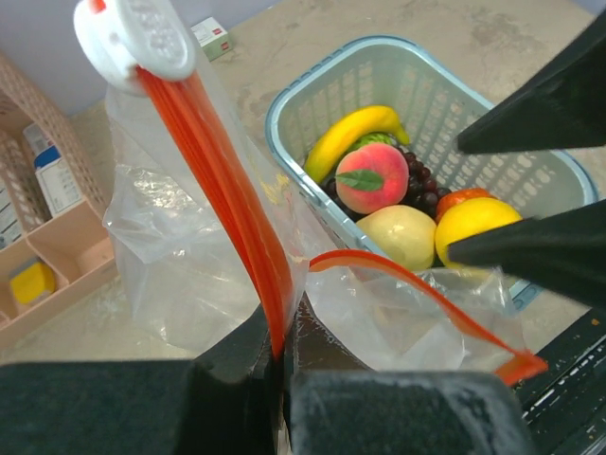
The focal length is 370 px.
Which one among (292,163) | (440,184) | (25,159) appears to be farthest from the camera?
(25,159)

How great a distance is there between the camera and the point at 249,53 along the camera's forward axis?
0.64 m

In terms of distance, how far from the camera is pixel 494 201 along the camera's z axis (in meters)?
0.33

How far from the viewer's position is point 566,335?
0.43m

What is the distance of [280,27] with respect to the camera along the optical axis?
0.66m

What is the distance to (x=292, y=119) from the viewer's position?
0.39m

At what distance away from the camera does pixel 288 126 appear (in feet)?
1.29

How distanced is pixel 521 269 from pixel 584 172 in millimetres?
241

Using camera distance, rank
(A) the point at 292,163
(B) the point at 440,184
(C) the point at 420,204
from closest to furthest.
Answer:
(A) the point at 292,163 → (C) the point at 420,204 → (B) the point at 440,184

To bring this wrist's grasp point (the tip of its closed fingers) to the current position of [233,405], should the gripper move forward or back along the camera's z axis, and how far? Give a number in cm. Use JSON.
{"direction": "back", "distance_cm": 10.2}

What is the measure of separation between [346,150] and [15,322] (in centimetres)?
45.9

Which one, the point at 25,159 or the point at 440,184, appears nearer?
the point at 440,184

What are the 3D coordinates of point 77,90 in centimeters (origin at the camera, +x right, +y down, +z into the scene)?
(-38.1, -23.1, 60.1)

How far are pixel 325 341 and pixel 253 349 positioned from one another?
1.7cm

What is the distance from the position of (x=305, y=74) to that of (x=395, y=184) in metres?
0.15

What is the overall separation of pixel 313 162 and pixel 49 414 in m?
0.42

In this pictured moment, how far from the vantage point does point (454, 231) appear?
0.34 m

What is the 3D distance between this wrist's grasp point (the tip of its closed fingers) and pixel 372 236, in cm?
23.2

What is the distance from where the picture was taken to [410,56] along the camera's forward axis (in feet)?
1.29

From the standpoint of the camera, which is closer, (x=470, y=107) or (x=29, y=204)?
(x=470, y=107)

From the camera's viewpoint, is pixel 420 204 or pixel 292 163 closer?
pixel 292 163

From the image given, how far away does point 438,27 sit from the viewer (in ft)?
2.05

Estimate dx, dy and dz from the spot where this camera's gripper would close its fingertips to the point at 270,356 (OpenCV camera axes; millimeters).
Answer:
(0, 2, -69)

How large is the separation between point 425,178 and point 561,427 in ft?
1.01

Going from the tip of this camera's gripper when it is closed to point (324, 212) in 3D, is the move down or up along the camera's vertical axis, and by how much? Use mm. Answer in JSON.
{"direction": "up", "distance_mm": 42}

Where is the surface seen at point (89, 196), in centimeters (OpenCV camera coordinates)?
(-27.6, -4.3, 46.2)

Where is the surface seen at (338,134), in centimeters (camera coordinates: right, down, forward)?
(3.6, -11.3, 43.3)
